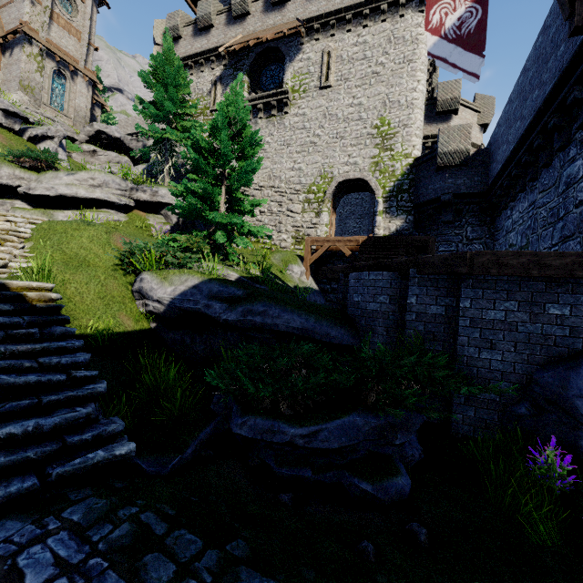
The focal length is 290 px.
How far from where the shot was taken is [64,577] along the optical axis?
2248 millimetres

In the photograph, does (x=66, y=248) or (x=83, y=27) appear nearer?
(x=66, y=248)

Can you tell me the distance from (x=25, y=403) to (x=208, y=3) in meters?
28.0

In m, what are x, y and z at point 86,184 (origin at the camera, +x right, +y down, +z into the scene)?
(-8.84, -4.62, 12.59)

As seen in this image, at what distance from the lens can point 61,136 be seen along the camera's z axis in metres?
21.6

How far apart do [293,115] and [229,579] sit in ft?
70.3

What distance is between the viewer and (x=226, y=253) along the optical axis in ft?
38.9

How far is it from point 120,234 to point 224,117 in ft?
18.5

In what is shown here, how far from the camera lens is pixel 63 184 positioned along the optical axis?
1209cm

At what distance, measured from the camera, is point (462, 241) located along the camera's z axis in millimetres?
14195

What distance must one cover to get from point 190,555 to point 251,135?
1209 centimetres

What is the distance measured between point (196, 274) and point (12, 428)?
4.85m

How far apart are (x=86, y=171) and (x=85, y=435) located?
13209 millimetres

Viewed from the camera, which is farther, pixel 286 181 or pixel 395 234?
pixel 286 181

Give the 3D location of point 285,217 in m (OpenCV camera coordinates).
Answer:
(-0.37, -4.66, 18.30)

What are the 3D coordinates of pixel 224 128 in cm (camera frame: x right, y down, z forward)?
(-247, -600, 1075)

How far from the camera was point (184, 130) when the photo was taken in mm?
18594

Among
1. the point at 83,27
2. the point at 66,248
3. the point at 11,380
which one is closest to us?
the point at 11,380

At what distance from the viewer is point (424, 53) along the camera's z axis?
16.2 metres

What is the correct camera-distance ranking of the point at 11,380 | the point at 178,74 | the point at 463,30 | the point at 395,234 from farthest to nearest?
the point at 178,74, the point at 395,234, the point at 463,30, the point at 11,380

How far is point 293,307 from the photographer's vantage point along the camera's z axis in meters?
7.21

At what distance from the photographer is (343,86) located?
57.9ft

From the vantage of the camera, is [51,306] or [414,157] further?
[414,157]
